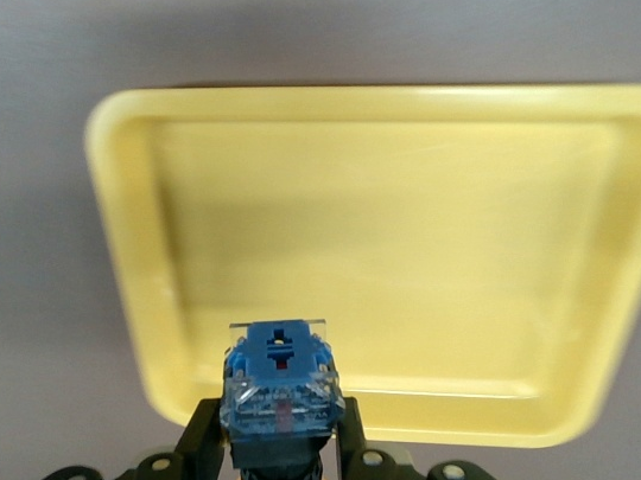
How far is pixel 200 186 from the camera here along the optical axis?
303mm

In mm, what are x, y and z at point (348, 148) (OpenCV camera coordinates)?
(17, -56, 285)

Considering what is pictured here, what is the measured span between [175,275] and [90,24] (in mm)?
169

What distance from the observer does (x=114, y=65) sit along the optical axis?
10.63 inches

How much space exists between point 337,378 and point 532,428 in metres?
0.283

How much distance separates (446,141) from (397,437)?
227 millimetres

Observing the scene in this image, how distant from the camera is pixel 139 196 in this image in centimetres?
29.8

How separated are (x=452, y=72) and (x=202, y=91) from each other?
0.457ft

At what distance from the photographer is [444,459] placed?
40.2 cm

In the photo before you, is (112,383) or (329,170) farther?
(112,383)

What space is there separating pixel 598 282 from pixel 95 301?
0.359 m

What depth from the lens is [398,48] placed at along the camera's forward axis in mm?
257

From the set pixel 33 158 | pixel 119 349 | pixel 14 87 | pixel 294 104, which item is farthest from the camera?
pixel 119 349

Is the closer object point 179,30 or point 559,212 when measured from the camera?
point 179,30

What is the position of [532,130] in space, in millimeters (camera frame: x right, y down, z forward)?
(124, -64, 273)

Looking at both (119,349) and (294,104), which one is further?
(119,349)

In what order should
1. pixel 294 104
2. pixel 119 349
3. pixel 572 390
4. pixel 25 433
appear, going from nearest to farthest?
pixel 294 104 → pixel 572 390 → pixel 119 349 → pixel 25 433

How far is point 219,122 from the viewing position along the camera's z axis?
28.3 centimetres

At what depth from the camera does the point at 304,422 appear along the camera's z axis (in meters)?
0.129

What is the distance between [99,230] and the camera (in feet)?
1.055

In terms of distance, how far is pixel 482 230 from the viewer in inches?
11.92

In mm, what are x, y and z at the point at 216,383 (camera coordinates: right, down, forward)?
(-87, 121, 380)

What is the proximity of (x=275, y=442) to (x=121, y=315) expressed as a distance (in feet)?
0.871
